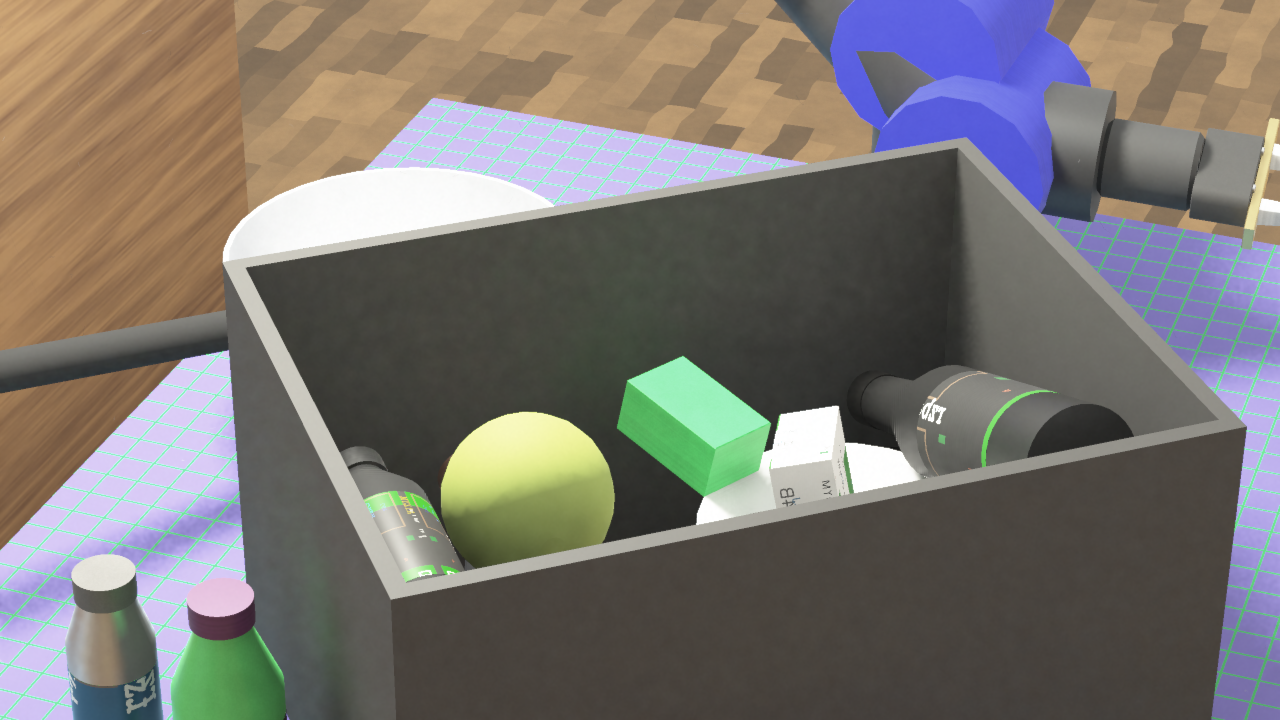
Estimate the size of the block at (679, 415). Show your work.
Physical span ≈ 7.7 cm
Opposite edges: (633, 379), (753, 472)
Apparent span = √((753 − 633)² + (472 − 379)²) = 152 px
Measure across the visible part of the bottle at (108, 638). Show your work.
Physical span ≈ 4.2 cm
Opposite edges: (65, 643), (154, 634)
Apparent span = √((154 − 65)² + (643 − 634)²) = 89 px
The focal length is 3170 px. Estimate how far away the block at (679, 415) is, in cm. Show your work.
Distance = focal length × physical span / apparent span = 3170 × 7.7 / 152 = 160.6 cm
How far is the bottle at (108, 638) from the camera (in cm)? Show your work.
Distance = focal length × physical span / apparent span = 3170 × 4.2 / 89 = 149.6 cm
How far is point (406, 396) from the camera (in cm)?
161.7
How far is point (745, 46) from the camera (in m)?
4.18
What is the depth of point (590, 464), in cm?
145.1
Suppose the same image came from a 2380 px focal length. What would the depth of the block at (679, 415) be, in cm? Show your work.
Distance = focal length × physical span / apparent span = 2380 × 7.7 / 152 = 120.6 cm
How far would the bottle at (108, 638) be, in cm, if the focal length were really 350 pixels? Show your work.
Distance = focal length × physical span / apparent span = 350 × 4.2 / 89 = 16.5 cm
